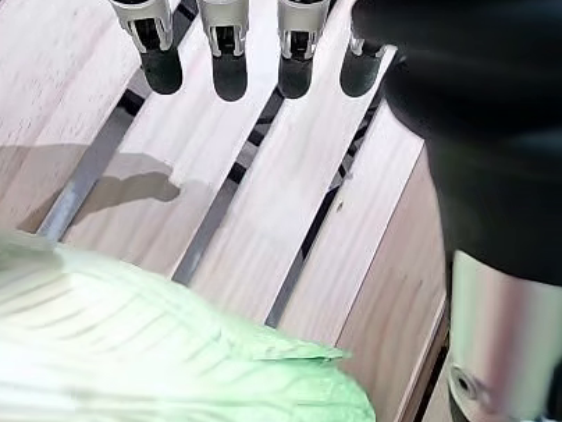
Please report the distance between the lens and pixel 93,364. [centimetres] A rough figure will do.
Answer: Its depth is about 13 cm.
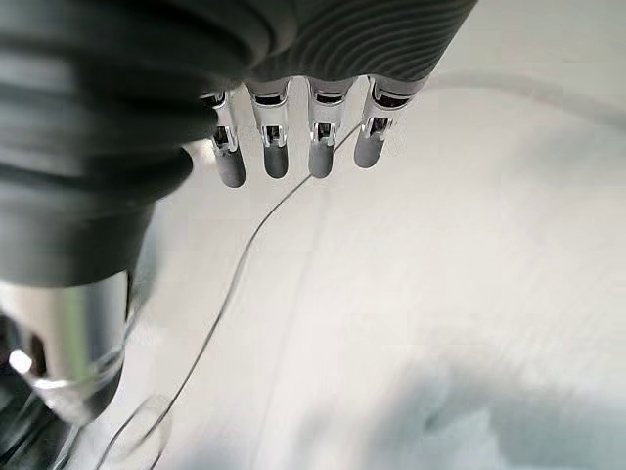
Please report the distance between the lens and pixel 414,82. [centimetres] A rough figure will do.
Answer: Its depth is about 10 cm.
